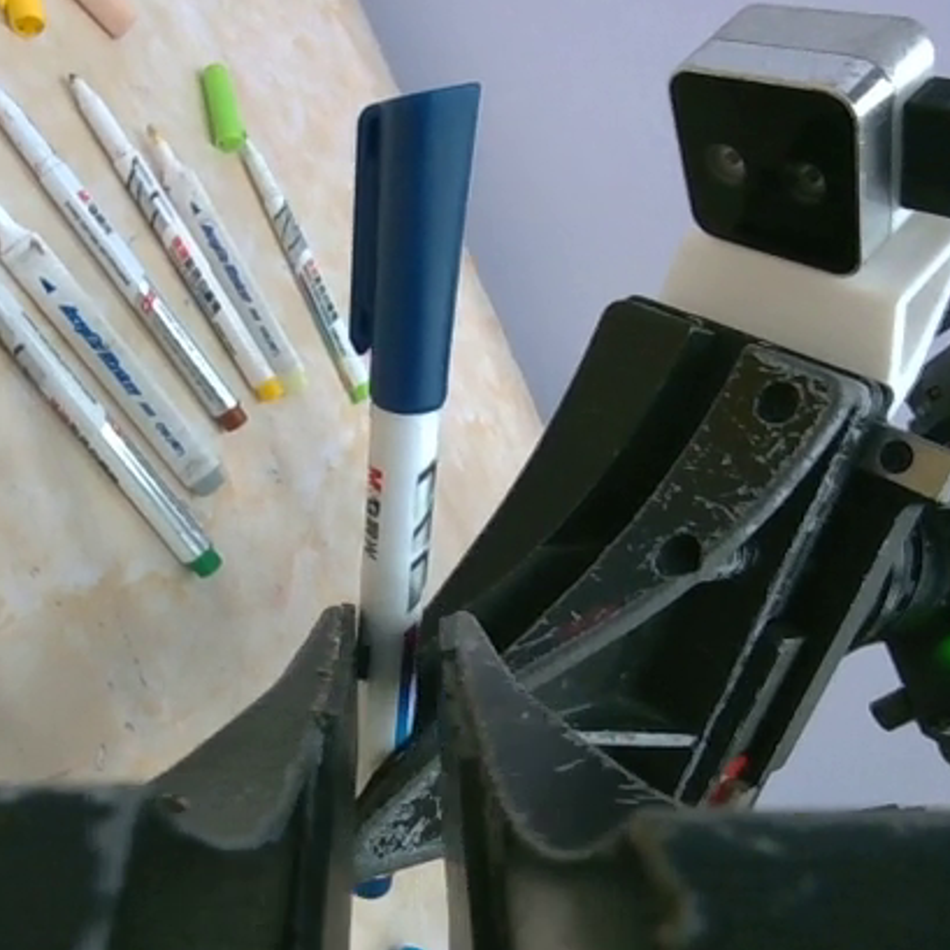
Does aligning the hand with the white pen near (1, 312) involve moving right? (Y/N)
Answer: N
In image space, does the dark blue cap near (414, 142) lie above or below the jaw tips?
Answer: above
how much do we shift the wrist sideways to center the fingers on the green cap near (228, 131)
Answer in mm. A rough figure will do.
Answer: left: 77 millimetres
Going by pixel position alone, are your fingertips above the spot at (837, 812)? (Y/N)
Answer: Y
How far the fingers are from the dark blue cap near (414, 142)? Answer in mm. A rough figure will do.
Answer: 76 millimetres
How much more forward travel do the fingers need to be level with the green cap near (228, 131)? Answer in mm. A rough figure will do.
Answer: 297 millimetres
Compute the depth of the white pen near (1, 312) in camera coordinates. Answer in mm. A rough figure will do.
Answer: 238 millimetres
